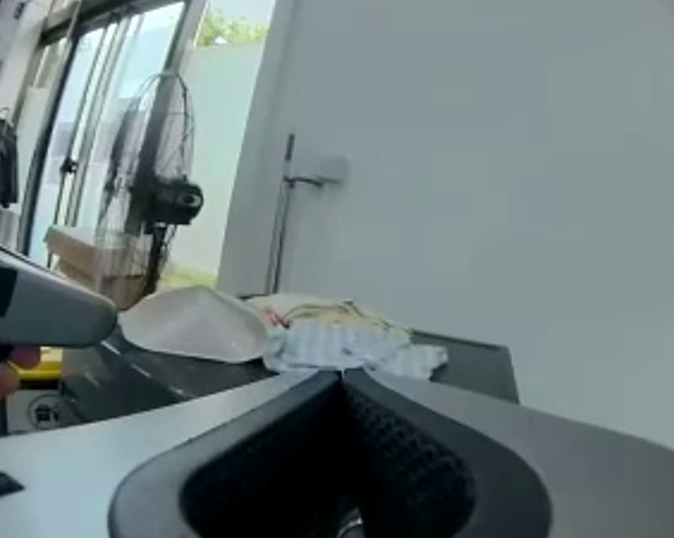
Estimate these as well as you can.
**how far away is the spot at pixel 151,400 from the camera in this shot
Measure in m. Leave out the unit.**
0.358

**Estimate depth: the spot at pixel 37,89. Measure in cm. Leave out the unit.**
243.2

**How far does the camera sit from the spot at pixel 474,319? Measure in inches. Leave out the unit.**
37.1

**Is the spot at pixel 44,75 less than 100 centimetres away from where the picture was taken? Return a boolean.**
False

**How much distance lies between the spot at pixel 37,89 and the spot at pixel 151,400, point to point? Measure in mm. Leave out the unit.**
3623

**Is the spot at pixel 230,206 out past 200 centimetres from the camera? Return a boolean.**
False

